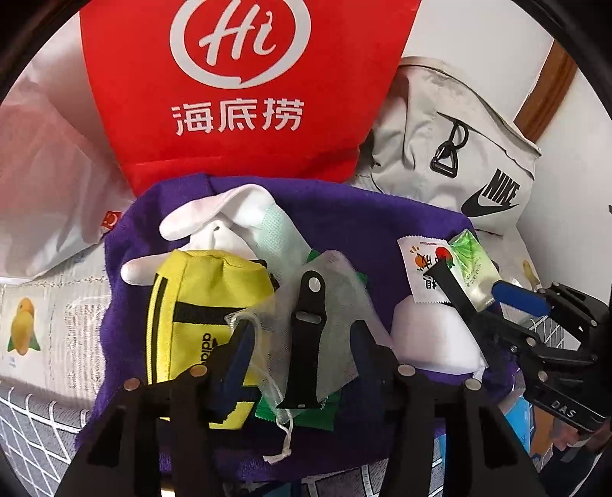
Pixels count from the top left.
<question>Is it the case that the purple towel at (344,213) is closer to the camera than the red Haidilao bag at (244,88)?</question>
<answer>No.</answer>
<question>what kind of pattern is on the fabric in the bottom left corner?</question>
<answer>it's grey with a grid of white lines.</answer>
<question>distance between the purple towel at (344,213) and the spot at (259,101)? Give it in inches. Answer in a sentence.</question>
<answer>The spot at (259,101) lies at a distance from the purple towel at (344,213) of about 4.8 inches.</answer>
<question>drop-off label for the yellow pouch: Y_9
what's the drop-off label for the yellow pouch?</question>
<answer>it's Y_9</answer>
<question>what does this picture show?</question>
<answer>a robot gripper is over a purple cloth with a yellow pouch, a mesh bag, a dark watch strap and a few other small things on it, with some bags behind.</answer>
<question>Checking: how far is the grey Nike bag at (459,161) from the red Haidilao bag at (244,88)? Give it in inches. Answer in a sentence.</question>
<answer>The distance of the grey Nike bag at (459,161) from the red Haidilao bag at (244,88) is about 8.4 inches.</answer>
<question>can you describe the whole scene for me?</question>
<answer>black gripper parts reach in from the bottom and the right over a purple cloth holding a mix of small items, including a yellow pouch, a see-through mesh bag and some little packets. behind it are a big red bag with white lettering, a pale nike bag and a whitish plastic bag. a pale wall shows in the upper right.</answer>
